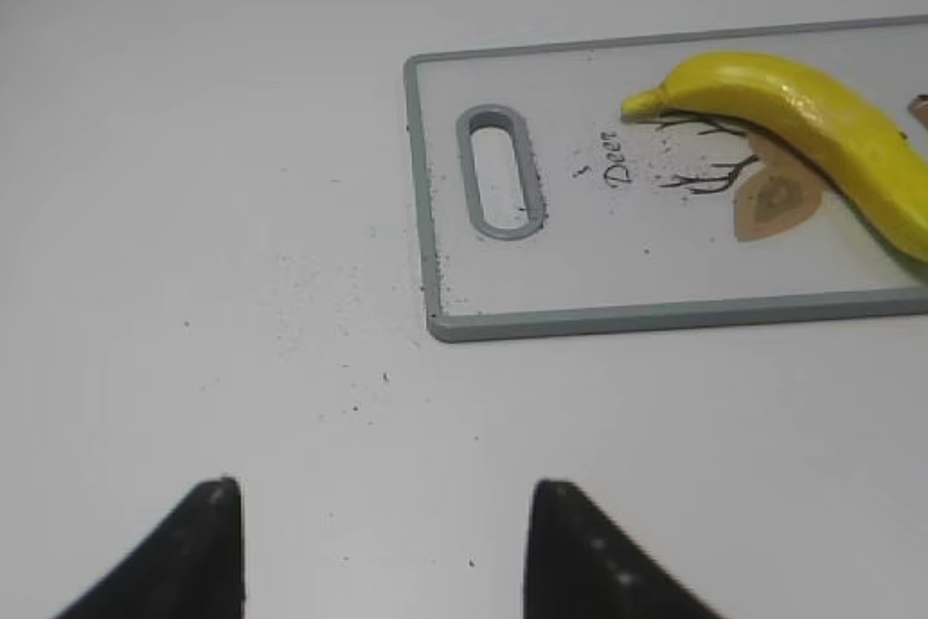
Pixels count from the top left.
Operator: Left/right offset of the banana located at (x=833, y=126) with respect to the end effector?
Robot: 23.2 centimeters to the right, more or less.
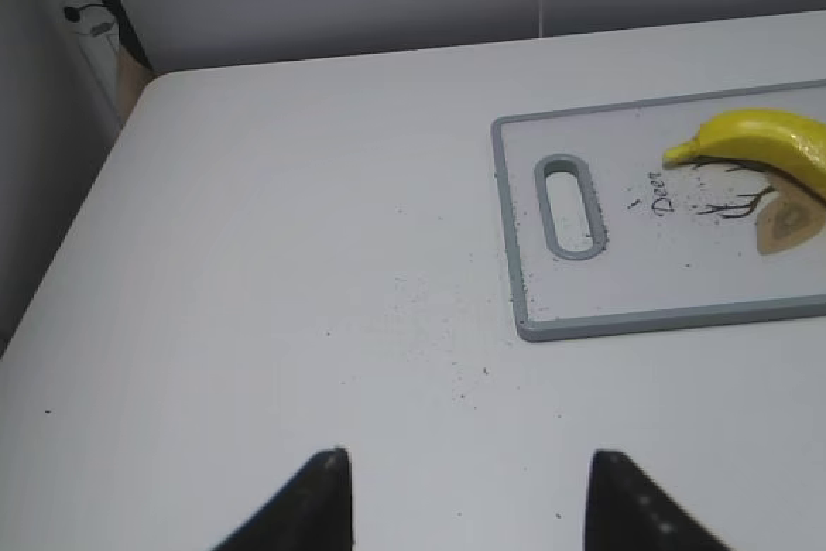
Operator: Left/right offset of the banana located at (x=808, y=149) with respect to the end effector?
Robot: 22.8 centimeters to the right, more or less.
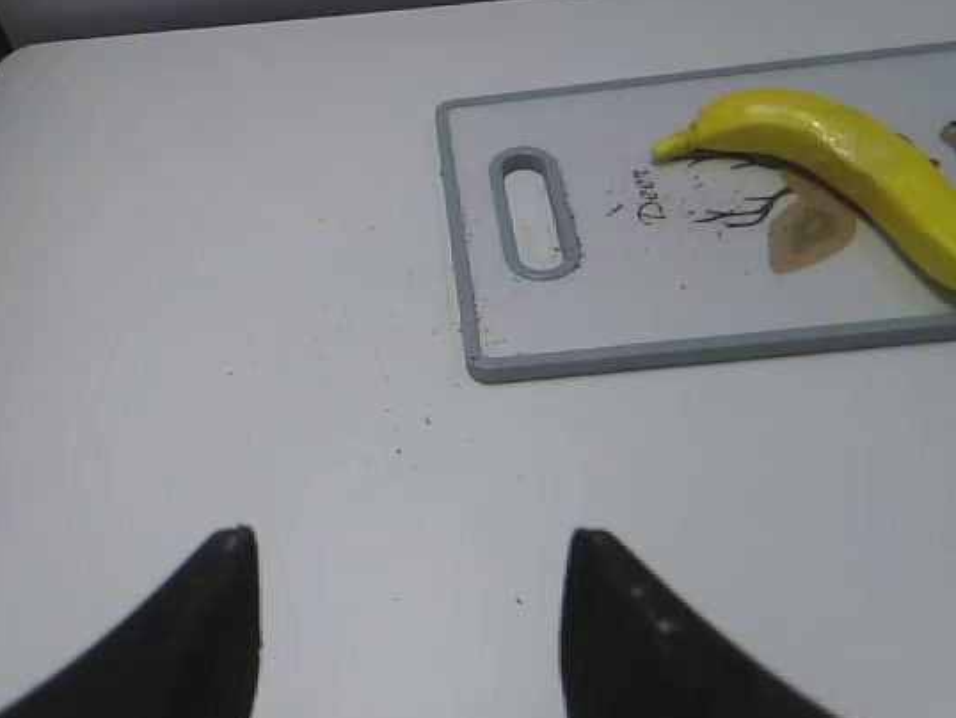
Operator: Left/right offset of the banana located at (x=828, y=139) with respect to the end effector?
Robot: 22.4 centimeters to the right, more or less.
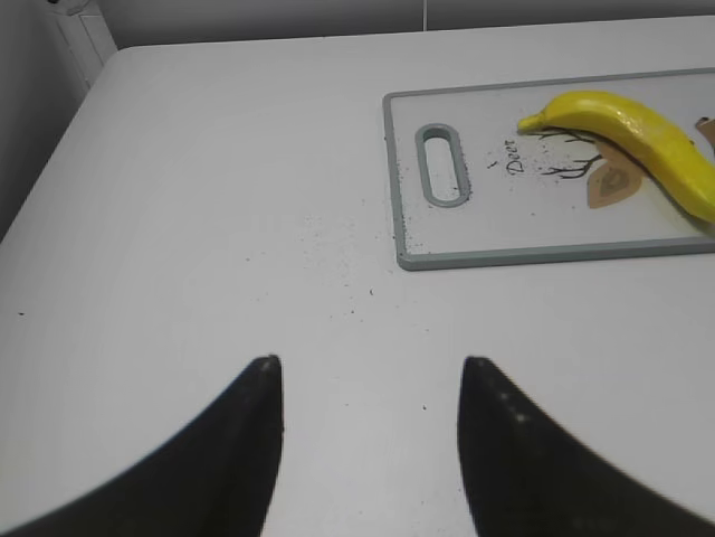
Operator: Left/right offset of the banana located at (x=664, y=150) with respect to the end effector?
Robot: 23.8 centimeters to the right, more or less.
